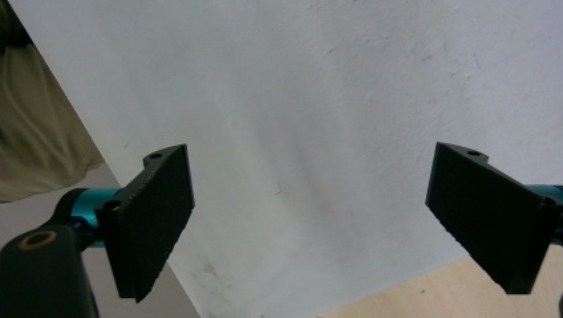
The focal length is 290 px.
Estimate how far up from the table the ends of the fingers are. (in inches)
The tool tip's height over the table is 3.2 inches.
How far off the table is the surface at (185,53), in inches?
Measured up from the table, the surface at (185,53) is at 0.0 inches.
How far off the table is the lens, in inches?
The lens's height over the table is 7.5 inches.
